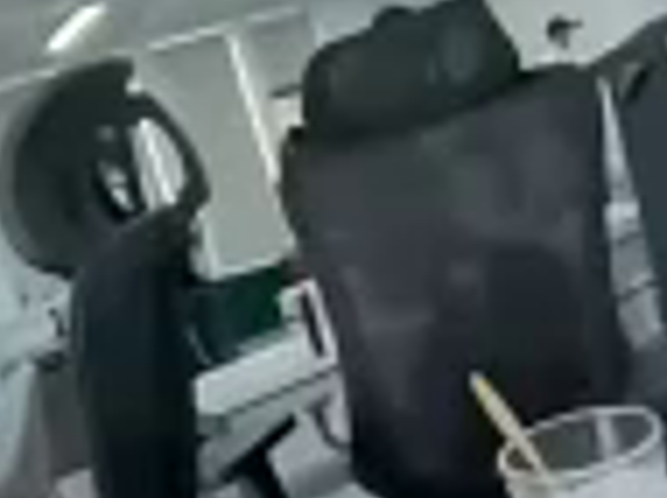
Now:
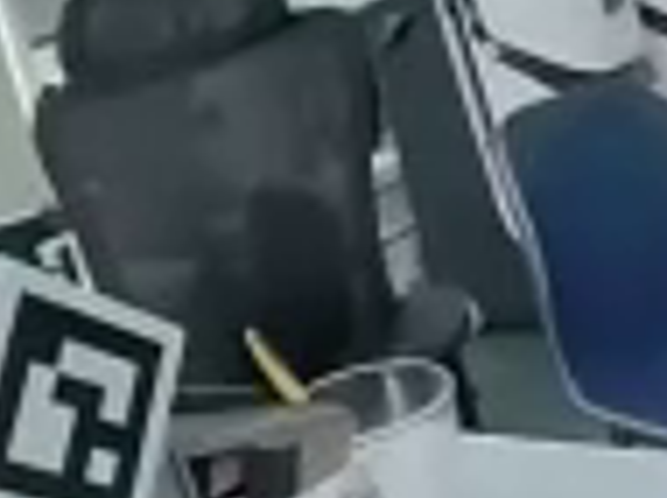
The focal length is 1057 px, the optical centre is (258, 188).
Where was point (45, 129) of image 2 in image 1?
[289, 182]
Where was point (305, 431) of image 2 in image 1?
[520, 471]
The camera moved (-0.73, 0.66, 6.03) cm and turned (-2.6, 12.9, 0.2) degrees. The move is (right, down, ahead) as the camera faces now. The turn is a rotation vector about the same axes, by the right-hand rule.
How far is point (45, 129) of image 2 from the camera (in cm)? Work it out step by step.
Match in image 1: (289, 182)
Lens distortion: small
Without the rotation = (289, 182) rotated by (2.6, -12.9, -0.2) degrees = (48, 134)
Shift in y = 134 - 129 = 5 px, too small to triangulate
Depth by eye ≈ 153.0 cm
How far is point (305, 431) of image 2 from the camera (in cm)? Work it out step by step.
Match in image 1: (520, 471)
Lens distortion: too large to triangulate
Depth by eye ≈ 36.6 cm
